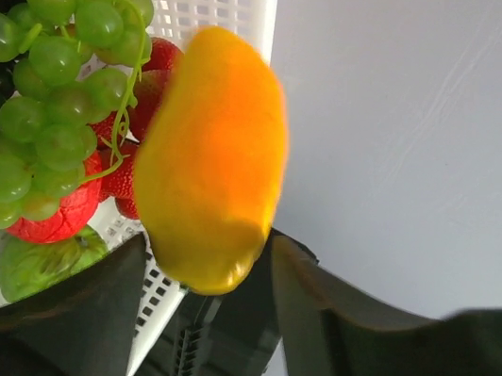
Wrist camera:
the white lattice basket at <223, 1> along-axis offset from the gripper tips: 0.16m
